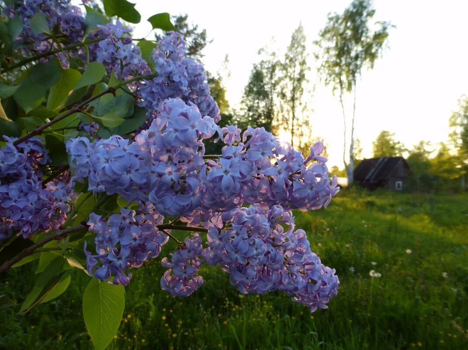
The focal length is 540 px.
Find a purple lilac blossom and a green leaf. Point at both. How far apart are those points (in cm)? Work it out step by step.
Purple lilac blossom: at (197, 177), depth ≈ 36.6 cm
Green leaf: at (46, 285), depth ≈ 44.0 cm
Gap across the image ≈ 15.4 cm
Depth gap = 44.0 − 36.6 = 7.4 cm
Total distance = √(gap across the image² + depth gap²) = √(15.4² + 7.4²) = 17.1 cm
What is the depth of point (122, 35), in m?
0.516
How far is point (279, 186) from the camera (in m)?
0.367
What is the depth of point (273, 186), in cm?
36.9
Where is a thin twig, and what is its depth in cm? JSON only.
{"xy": [79, 108], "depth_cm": 46.7}
